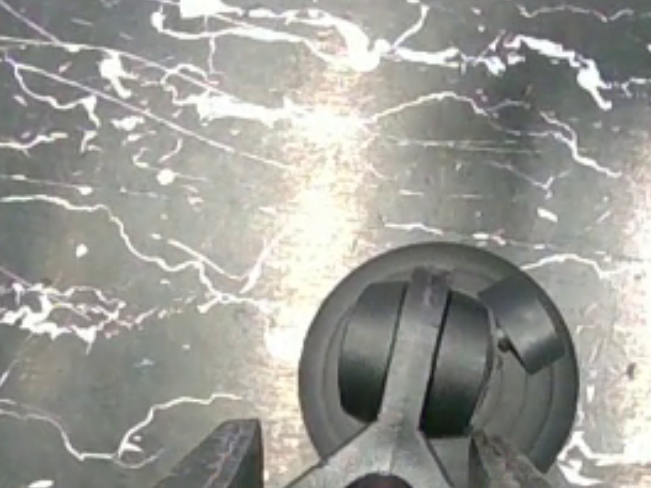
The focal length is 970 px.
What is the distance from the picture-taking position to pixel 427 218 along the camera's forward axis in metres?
0.42

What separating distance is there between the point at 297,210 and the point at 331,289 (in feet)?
0.12

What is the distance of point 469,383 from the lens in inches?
5.64

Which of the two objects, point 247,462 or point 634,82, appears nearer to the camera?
point 247,462

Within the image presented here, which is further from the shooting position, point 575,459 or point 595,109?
point 595,109

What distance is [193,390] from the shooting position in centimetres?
41.4

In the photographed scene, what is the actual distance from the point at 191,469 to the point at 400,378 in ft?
0.11

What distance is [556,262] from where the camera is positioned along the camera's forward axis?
1.340 feet

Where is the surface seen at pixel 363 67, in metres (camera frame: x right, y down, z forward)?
(0.017, -0.077, 0.433)

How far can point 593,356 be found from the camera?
1.309 ft

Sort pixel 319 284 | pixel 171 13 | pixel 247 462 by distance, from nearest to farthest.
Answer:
pixel 247 462 → pixel 319 284 → pixel 171 13

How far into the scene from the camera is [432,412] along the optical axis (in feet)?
0.47

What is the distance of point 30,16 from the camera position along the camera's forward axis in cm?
45.5

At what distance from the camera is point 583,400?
0.40 metres

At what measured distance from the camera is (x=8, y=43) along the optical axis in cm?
45.4

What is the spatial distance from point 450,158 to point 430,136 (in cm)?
1.3

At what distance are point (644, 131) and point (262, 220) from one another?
0.555 feet

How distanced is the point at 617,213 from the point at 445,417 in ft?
0.95

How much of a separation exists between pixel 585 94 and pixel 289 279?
151 mm

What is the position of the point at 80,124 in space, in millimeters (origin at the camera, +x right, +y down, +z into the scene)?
(-108, -52, 443)

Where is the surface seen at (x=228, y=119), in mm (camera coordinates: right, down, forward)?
(-42, -54, 436)

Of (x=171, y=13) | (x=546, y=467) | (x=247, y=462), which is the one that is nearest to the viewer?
(x=247, y=462)
